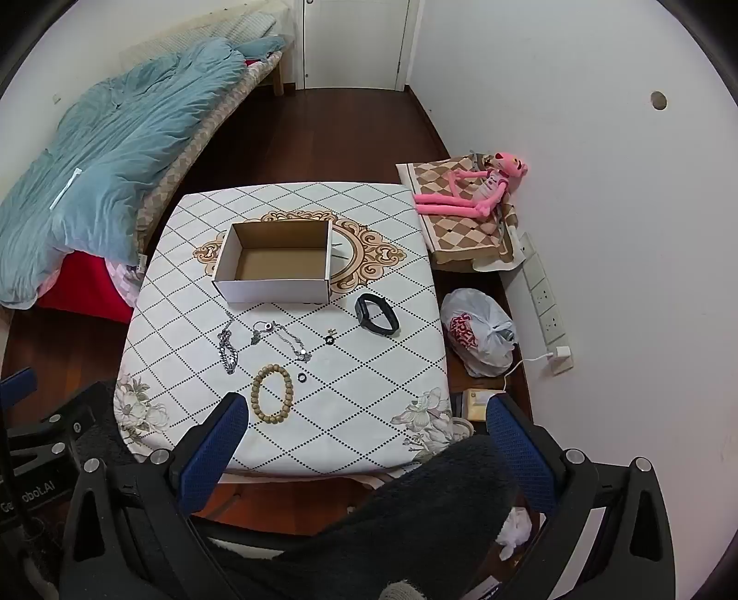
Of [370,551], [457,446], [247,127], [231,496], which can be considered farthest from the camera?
[247,127]

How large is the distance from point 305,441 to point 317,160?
1.391 meters

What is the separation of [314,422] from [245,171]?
139.1 centimetres

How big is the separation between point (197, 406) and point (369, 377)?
10.65 inches

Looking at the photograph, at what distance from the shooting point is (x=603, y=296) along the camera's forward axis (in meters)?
0.487

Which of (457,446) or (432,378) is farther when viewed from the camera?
(432,378)

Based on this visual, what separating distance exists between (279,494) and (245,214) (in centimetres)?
73.4

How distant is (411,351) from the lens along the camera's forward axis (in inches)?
16.99

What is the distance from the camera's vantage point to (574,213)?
0.551 metres

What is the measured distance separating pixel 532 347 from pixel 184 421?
0.899 meters

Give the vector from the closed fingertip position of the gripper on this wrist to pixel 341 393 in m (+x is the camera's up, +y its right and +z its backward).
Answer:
(-0.077, -0.038, -0.266)

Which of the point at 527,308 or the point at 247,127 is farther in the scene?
the point at 247,127

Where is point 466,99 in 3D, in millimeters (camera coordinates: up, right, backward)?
(1014, 470, -1008)

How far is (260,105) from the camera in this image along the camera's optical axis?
1676mm

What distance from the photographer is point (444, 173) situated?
94.5 centimetres

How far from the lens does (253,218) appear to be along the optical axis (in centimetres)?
53.0

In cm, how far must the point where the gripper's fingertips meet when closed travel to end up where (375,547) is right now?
25.9

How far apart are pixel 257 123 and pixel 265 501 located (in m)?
2.086

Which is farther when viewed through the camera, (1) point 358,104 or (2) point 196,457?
(1) point 358,104

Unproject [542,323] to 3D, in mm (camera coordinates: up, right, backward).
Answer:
(-28, 514, -720)

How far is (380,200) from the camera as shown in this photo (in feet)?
1.888

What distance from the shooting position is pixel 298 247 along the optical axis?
1.632 feet

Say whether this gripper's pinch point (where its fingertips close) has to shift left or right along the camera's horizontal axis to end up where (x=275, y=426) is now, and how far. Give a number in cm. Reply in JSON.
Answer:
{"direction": "left", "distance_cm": 13.0}

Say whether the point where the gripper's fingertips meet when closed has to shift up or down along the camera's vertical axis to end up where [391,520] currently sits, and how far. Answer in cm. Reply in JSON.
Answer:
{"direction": "down", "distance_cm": 20.7}

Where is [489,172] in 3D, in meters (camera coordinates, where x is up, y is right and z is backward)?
(0.476, 0.413, -0.814)

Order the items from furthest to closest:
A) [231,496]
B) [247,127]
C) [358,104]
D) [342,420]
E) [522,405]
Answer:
[358,104]
[247,127]
[522,405]
[231,496]
[342,420]

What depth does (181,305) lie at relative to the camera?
43.1 cm
